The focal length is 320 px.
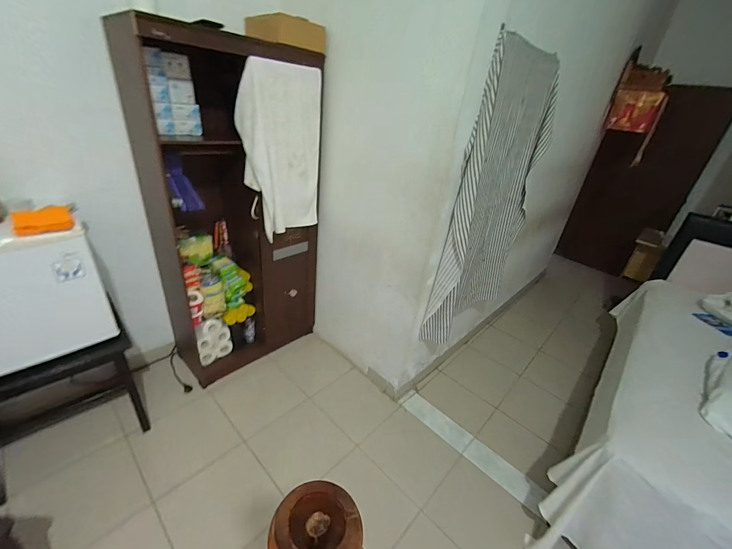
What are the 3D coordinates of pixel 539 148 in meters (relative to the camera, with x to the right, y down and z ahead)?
(0.863, -0.625, 1.571)

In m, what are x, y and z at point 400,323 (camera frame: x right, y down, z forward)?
(0.173, 0.247, 1.600)

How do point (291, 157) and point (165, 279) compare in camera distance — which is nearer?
point (291, 157)

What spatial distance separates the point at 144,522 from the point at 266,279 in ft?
3.63

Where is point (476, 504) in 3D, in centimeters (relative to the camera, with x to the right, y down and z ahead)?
(49.5, 103.1, 141.8)

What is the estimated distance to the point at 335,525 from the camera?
35.5 centimetres

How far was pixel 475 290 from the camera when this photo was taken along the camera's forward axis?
1.81 m

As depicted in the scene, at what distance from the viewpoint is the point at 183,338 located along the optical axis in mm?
1874

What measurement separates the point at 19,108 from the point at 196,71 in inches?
26.31

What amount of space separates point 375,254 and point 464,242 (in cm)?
47.8

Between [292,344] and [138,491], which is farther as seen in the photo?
[292,344]

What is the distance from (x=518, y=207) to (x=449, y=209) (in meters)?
0.54

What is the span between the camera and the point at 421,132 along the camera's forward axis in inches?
50.74

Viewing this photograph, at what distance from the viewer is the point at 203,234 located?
171.9cm

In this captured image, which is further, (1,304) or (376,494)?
(376,494)

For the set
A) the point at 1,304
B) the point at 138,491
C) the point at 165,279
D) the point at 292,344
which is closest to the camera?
the point at 1,304

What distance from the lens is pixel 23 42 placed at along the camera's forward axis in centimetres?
118.6

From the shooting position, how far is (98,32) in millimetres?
1300

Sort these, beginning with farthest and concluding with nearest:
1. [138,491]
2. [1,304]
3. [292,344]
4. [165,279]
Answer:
1. [292,344]
2. [165,279]
3. [138,491]
4. [1,304]

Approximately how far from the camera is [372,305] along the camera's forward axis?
1720 mm

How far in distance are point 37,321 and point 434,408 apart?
1.79 metres

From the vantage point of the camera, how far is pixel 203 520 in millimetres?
1229

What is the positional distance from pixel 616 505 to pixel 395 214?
1381 millimetres
